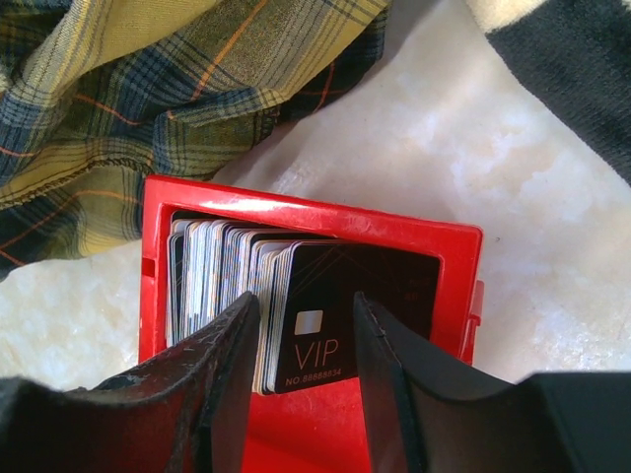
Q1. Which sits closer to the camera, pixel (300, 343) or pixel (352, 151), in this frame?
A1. Pixel (300, 343) is in front.

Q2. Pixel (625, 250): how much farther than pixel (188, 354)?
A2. Just about 8.1 cm.

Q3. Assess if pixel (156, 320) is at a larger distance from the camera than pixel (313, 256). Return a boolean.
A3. True

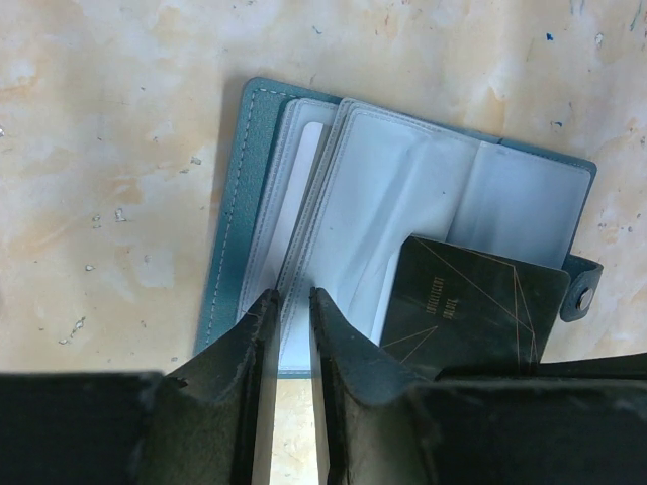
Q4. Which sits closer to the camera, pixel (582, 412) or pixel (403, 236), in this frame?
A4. Pixel (582, 412) is in front.

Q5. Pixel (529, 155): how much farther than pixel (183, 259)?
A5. Just about 3.7 cm.

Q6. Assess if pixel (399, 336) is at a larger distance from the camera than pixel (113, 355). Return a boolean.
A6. True

